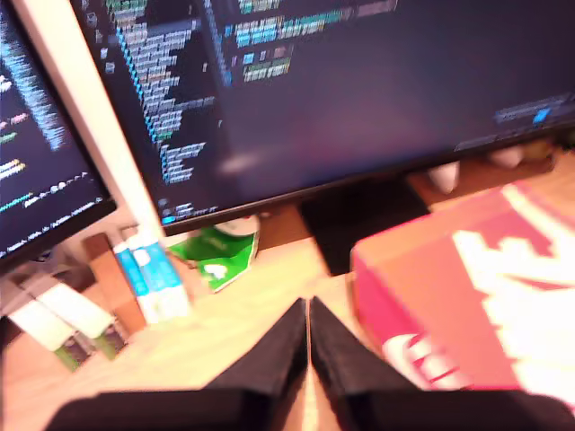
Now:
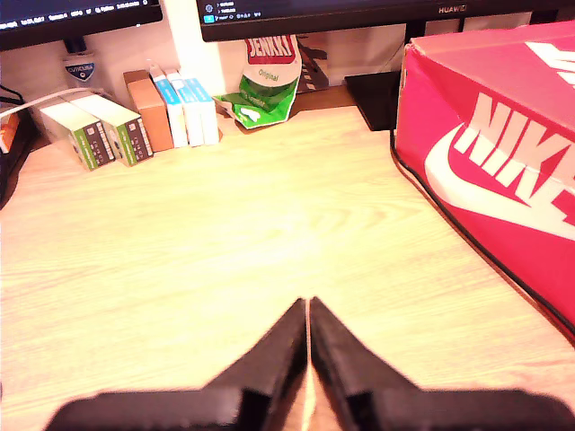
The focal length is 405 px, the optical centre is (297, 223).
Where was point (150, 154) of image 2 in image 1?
[126, 342]
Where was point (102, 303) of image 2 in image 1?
out of view
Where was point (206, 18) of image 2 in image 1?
[165, 219]
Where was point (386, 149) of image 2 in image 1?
[346, 304]
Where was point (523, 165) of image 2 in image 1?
hidden
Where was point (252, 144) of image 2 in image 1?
[223, 308]
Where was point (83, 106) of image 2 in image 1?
[52, 306]
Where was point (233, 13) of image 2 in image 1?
[190, 211]
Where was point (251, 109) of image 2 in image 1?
[214, 263]
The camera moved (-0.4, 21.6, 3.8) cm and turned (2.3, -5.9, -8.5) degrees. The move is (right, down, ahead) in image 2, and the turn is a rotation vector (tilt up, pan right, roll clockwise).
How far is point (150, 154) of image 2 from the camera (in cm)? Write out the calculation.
Match in image 1: (126, 342)
Lens distortion: small
Without the rotation = (126, 342) rotated by (-2.3, 5.9, 8.5) degrees = (155, 332)
Disparity in y = 332 - 154 = 178 px
Pixels from centre = 332 - 223 = 109 px
Depth = (focal length * move down - pixels from centre * move ahead) / disparity = (405 * 21.6 - 109 * 3.8) / 178 = (8748 - 414.2) / 178 = 8333.8 / 178 = 46.8 cm
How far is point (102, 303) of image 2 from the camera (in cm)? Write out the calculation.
Match in image 1: out of view, so can't triangulate
Depth ~ 29.8 cm
